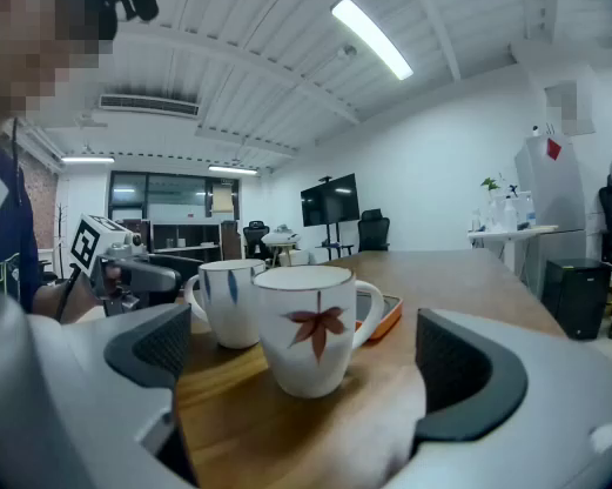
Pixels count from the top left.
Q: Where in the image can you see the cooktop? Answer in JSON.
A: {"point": null}
